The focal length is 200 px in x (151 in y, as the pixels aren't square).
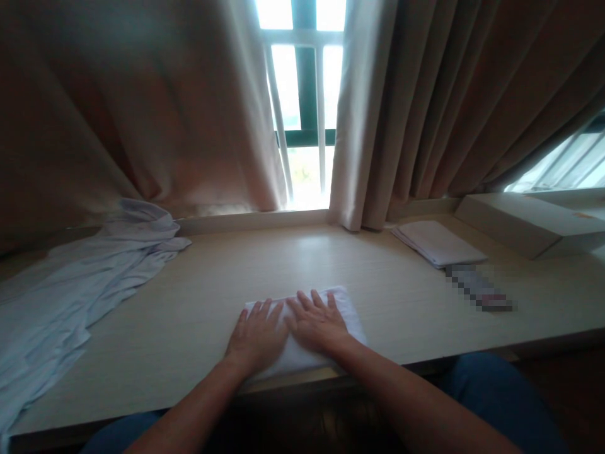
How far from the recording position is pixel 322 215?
813mm

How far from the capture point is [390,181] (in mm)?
600

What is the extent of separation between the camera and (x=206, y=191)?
753 millimetres

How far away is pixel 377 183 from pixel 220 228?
61.9 cm

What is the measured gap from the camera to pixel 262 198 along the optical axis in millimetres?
744

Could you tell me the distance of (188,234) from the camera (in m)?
0.808

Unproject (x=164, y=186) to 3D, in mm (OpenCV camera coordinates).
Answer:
(-466, -181, 724)

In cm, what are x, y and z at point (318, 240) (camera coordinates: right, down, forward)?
(6.3, 6.8, 77.7)

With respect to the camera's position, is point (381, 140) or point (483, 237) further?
point (483, 237)

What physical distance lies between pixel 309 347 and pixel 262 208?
1.958ft

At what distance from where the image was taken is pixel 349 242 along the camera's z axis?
0.735 metres

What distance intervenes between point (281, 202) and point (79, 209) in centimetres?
73.9

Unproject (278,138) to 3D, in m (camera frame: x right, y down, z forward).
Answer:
(-0.078, -0.387, 0.673)

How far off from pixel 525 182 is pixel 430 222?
1592 mm

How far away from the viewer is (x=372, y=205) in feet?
2.145

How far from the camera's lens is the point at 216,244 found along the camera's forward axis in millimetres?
790

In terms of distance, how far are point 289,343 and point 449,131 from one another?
0.864 m

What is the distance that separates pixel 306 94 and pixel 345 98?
171 millimetres

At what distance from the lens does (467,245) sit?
577mm
